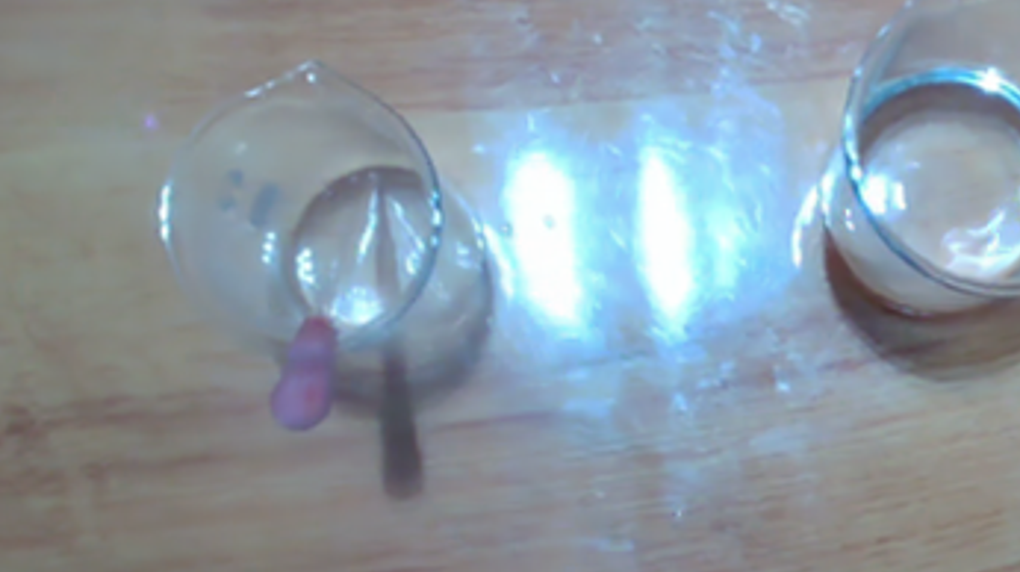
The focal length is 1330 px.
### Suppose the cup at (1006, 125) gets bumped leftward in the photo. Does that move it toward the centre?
yes

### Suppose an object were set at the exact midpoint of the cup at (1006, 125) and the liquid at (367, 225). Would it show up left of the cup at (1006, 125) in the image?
yes

